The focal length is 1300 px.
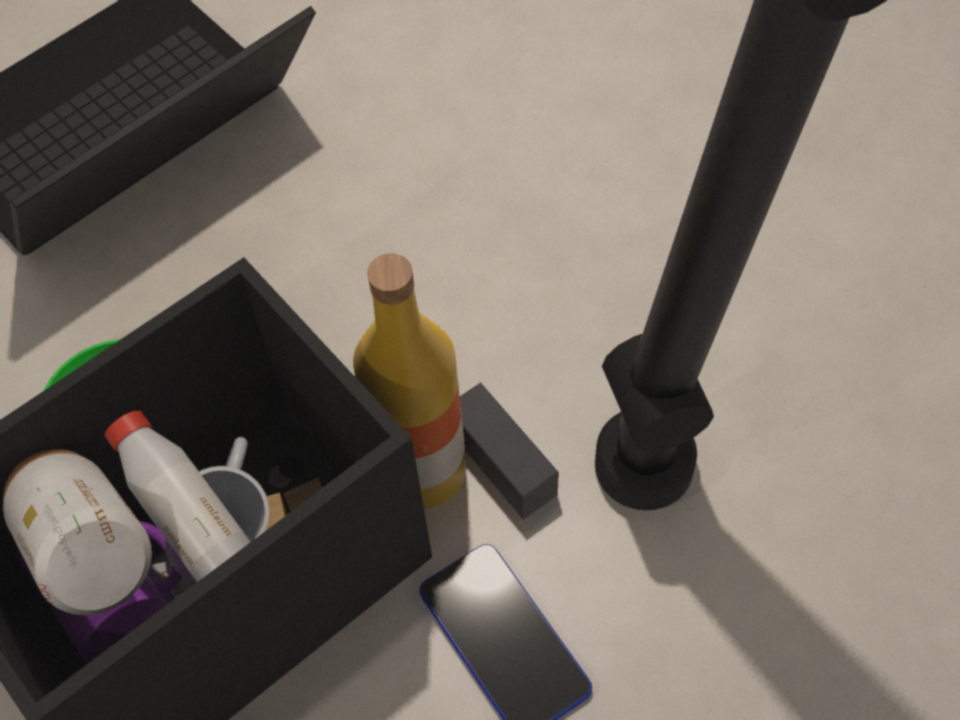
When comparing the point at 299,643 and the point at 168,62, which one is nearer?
the point at 299,643

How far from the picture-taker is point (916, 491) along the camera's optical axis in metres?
1.09

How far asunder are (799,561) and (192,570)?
1.616 ft

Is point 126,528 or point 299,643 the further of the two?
point 299,643

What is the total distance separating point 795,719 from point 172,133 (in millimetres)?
744

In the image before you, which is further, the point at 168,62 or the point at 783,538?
the point at 168,62

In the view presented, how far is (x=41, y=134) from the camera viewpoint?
4.281 feet

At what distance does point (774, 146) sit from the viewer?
2.375 ft

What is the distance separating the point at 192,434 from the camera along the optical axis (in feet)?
3.50

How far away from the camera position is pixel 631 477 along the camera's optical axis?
1.07 meters

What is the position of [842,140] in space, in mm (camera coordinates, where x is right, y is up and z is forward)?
(358, 217, 1283)

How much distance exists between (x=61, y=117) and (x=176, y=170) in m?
0.14

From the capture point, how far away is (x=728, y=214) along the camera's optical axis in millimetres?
776

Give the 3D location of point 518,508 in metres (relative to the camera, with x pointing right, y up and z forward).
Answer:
(0.032, -0.124, 1.082)

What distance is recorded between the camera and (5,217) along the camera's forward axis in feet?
4.11

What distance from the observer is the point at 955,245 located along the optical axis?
1216 millimetres

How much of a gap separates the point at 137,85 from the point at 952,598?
3.008 feet
